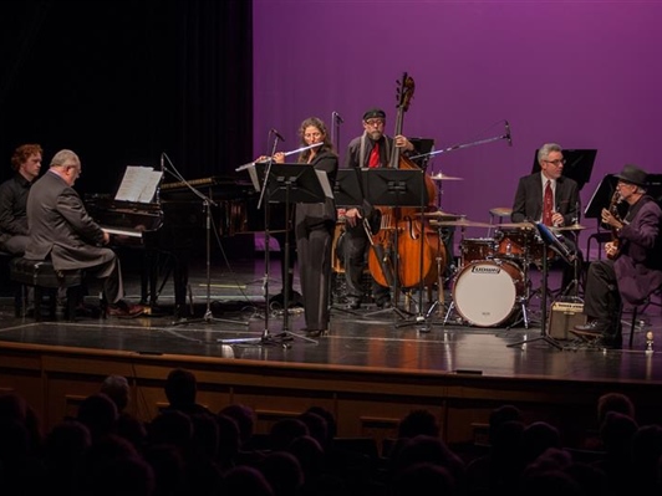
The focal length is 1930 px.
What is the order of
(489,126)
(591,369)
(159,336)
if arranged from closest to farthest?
1. (591,369)
2. (159,336)
3. (489,126)

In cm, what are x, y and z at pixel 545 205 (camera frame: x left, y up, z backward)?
(-192, 38, -1721)

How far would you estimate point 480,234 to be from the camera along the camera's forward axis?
24421mm

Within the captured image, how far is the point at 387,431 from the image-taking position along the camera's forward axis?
1150 centimetres

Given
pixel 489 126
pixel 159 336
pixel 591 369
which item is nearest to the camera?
pixel 591 369

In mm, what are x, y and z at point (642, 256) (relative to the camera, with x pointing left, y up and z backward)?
(-2231, -62, -13803)

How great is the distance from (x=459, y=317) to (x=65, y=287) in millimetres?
3385

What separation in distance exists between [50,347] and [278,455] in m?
6.20

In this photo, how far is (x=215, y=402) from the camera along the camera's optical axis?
12.0 m

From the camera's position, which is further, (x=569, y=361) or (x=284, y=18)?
(x=284, y=18)

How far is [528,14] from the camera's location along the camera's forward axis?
2364cm

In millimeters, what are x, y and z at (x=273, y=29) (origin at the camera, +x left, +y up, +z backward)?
(757, 2865, -25250)

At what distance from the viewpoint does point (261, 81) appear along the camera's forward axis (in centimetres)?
2553

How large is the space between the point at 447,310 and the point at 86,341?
470 cm

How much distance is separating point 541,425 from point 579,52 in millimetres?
16169

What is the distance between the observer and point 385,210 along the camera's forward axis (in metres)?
16.7

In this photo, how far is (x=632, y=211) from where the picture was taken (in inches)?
561

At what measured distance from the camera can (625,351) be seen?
13887 mm

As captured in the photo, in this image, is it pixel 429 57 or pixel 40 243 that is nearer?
pixel 40 243

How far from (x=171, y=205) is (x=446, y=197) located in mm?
9470

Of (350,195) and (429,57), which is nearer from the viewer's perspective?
(350,195)

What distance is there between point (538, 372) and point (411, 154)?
7304mm

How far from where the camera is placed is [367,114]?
1744 centimetres
